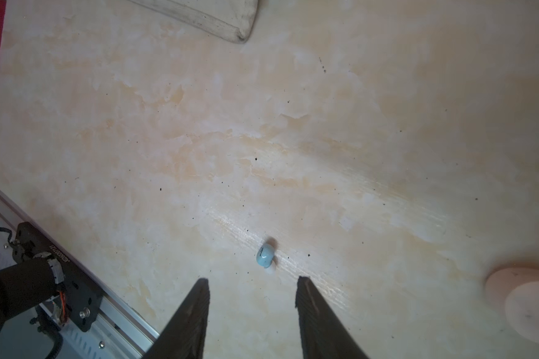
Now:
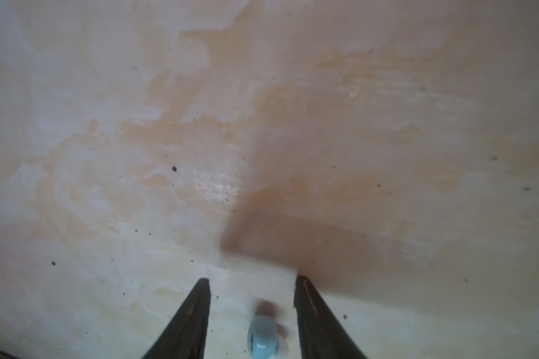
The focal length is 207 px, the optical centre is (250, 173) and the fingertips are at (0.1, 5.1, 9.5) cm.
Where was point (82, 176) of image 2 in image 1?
[209, 149]
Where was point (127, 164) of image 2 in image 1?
[235, 151]
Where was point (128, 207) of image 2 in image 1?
[224, 170]
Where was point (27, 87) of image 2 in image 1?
[208, 107]
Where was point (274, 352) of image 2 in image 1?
[270, 263]
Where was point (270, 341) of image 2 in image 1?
[270, 254]
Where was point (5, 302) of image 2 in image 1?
[104, 207]
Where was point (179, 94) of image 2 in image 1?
[270, 132]
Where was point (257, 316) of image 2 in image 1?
[266, 243]
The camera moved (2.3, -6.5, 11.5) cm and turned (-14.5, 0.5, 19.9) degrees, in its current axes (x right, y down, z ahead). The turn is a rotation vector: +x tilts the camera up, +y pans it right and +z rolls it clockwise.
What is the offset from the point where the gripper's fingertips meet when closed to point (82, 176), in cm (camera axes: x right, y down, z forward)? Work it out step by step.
In image 1: (209, 149)
Lens distortion: small
With the camera's turn undone = (209, 149) rotated by (14.5, -0.5, -19.9) degrees = (189, 111)
Disparity in x = 189 - 82 = 107 px
Pixels from centre = 189 - 250 = -61 px
Depth = (focal length * move right - pixels from centre * move ahead) / disparity = (207 * 2.3 - (-61) * 11.5) / 107 = (476.1 - (-701.5)) / 107 = 1177.6 / 107 = 11.0 cm
Right of the camera = (x - centre x) * depth / focal length = (82 - 250) * 11.0 / 207 = -8.9 cm
Down from the camera = (y - centre y) * depth / focal length = (176 - 173) * 11.0 / 207 = 0.2 cm
From the fingertips = (right, down, depth) - fingertips = (-8.9, 0.2, 11.0) - (0.1, 5.1, 9.5) = (-9.0, -4.9, 1.5) cm
If I closed now, would that point be between the fingertips? no
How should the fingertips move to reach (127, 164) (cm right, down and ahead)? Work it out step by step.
In image 1: (235, 151)
Lens distortion: small
With the camera's turn undone = (235, 151) rotated by (14.5, -0.5, -19.9) degrees = (216, 104)
Disparity in x = 216 - 127 = 89 px
Pixels from centre = 216 - 250 = -34 px
Depth = (focal length * move right - pixels from centre * move ahead) / disparity = (207 * 2.3 - (-34) * 11.5) / 89 = (476.1 - (-391)) / 89 = 867.1 / 89 = 9.7 cm
Right of the camera = (x - centre x) * depth / focal length = (127 - 250) * 9.7 / 207 = -5.8 cm
Down from the camera = (y - centre y) * depth / focal length = (164 - 173) * 9.7 / 207 = -0.4 cm
From the fingertips = (right, down, depth) - fingertips = (-5.8, -0.4, 9.7) - (0.1, 5.1, 9.5) = (-5.9, -5.5, 0.2) cm
If I closed now, would that point be between the fingertips? no
